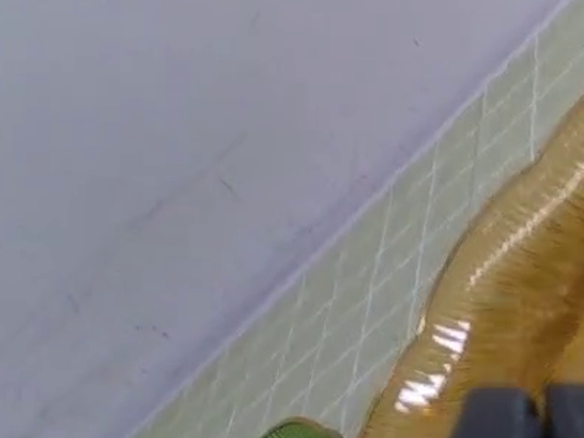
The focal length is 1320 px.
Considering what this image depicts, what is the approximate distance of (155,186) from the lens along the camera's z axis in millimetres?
932

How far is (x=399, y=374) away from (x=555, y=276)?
8.2cm

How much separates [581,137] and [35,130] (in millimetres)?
467

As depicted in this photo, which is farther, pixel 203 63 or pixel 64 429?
pixel 64 429

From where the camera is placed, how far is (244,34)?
0.851 metres

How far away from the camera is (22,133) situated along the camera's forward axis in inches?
36.10

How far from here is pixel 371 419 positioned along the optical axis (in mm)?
572

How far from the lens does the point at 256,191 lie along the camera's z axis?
0.925 meters

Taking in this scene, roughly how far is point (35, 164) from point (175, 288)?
13.6 centimetres

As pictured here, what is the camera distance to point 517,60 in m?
0.816

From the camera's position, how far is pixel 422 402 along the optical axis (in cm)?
55.8

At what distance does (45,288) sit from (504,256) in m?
0.511

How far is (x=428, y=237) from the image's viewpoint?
777mm

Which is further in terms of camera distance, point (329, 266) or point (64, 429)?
point (64, 429)

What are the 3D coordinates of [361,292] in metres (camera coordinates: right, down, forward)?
(0.043, 0.046, 0.825)

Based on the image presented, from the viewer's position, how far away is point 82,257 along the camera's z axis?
3.208 ft

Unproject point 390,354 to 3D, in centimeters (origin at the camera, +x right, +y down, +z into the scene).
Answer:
(5.3, 7.3, 72.4)

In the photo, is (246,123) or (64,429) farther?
(64,429)

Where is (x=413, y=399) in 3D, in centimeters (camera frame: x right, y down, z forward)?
(5.1, 7.6, 56.2)

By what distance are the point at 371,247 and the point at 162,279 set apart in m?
0.187

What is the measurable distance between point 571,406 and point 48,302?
3.016ft
